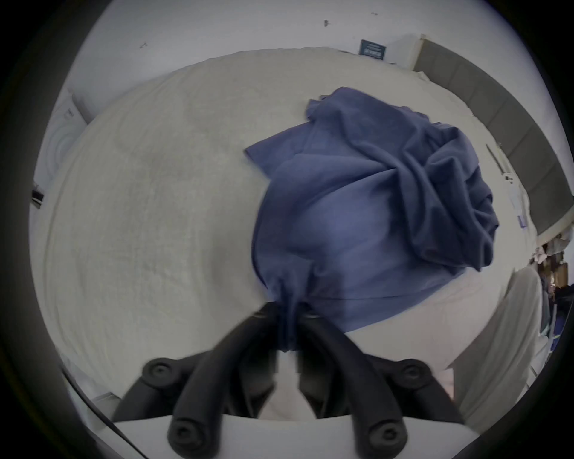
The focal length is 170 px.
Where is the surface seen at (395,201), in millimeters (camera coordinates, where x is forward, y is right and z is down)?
(145, 107, -29)

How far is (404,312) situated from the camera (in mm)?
115

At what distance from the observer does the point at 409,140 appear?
0.492 feet

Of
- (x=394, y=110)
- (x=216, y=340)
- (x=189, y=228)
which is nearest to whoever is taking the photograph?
(x=216, y=340)

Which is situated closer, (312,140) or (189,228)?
(189,228)

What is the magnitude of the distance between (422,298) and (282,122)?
25.1 cm

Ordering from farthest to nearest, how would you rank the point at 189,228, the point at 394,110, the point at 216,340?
the point at 394,110 → the point at 189,228 → the point at 216,340

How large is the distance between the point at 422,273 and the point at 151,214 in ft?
0.887

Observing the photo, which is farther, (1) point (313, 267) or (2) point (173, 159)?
(2) point (173, 159)

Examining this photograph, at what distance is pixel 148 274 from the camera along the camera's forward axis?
0.373ft

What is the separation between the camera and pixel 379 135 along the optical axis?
0.164 m

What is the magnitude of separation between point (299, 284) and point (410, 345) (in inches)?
4.94

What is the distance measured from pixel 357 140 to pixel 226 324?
0.726 ft

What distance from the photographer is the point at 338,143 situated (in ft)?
0.559

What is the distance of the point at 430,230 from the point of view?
126mm

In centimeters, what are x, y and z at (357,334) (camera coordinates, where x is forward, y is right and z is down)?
(11.0, 5.5, 8.2)

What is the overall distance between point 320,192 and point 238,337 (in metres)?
0.124

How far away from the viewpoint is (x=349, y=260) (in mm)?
128

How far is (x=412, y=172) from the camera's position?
145mm

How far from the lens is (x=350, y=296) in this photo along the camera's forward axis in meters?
0.121

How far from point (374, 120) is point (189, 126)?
0.249 metres

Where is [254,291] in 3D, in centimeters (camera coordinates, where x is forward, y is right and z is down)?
(11.6, -2.4, 4.4)

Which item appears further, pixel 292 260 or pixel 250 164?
pixel 250 164
